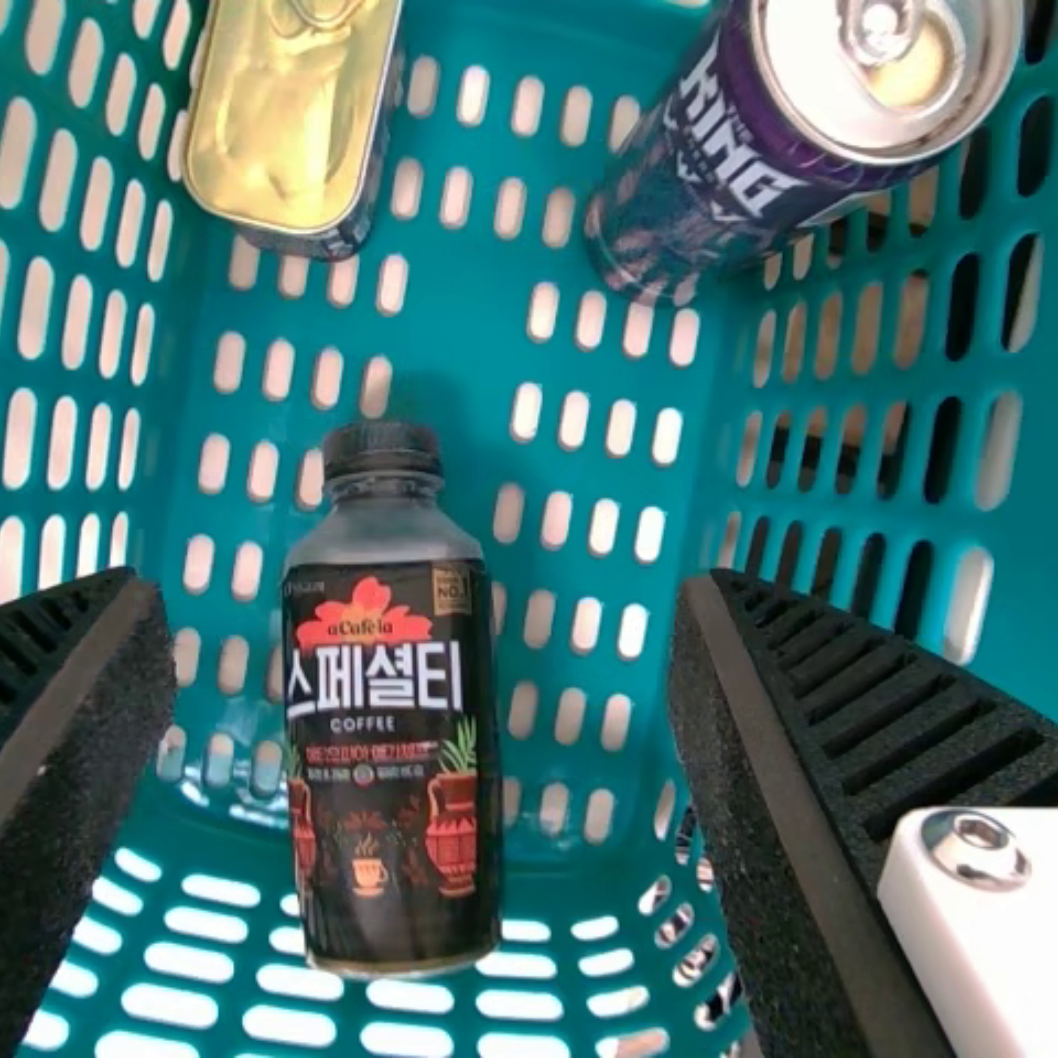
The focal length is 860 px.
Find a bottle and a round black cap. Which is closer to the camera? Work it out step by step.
Bottle: pixel (389, 640), depth ≈ 24.7 cm
Round black cap: pixel (360, 446), depth ≈ 27.2 cm
Depths: 24.7 < 27.2
Answer: bottle
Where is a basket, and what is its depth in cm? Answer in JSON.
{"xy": [51, 380], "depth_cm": 23.1}
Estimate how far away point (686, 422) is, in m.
0.320
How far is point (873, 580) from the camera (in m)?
0.216
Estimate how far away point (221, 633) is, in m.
0.316
